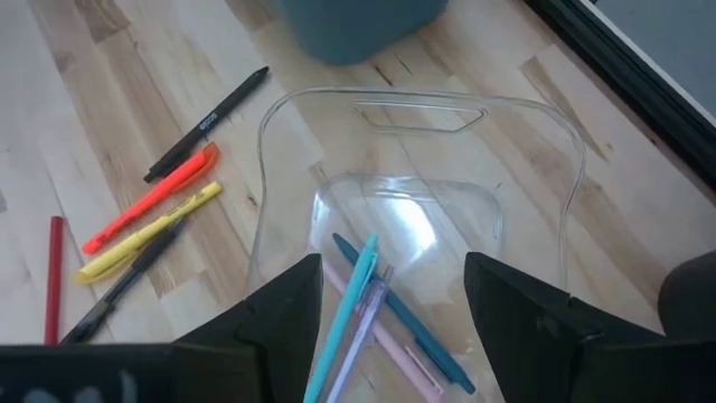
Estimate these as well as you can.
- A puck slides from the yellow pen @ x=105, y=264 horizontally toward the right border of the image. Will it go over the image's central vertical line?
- yes
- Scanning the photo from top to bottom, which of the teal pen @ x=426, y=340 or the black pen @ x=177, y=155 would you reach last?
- the teal pen
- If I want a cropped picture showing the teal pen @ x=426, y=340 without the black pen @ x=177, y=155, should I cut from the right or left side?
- left
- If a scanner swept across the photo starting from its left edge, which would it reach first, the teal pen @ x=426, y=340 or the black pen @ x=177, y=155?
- the black pen
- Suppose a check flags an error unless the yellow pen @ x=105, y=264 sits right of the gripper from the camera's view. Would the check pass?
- no
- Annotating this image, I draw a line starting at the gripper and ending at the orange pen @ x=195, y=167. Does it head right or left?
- left
